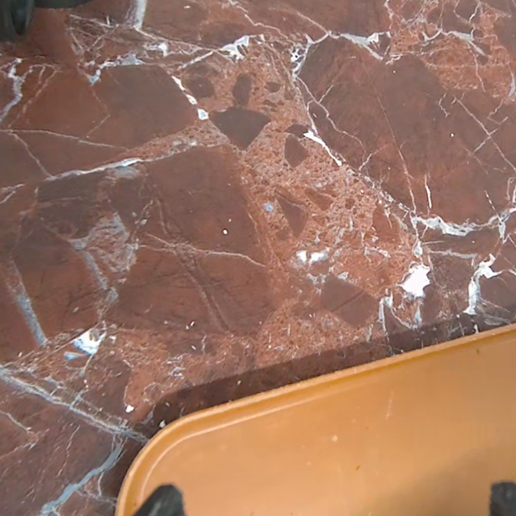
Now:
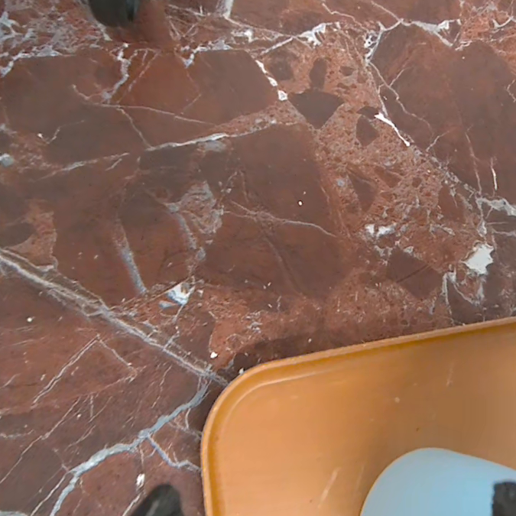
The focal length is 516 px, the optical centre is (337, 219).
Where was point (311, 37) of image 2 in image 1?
[233, 50]
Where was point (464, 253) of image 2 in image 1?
[400, 276]
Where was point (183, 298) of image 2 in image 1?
[92, 347]
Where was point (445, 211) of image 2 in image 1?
[379, 232]
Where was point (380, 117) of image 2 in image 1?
[309, 135]
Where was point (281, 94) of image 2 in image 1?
[202, 113]
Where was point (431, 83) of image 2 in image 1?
[362, 99]
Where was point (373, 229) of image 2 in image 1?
[305, 256]
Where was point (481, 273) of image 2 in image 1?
[418, 295]
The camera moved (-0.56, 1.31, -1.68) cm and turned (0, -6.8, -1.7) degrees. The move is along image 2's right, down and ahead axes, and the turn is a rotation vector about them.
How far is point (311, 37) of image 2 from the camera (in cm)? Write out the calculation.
Match in image 1: (233, 50)
Lens distortion: small, but non-square pixels can throw off triangulation
Depth ≈ 31.8 cm
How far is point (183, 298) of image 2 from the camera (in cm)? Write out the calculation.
Match in image 1: (92, 347)
Lens distortion: small, but non-square pixels can throw off triangulation
Depth ≈ 25.5 cm
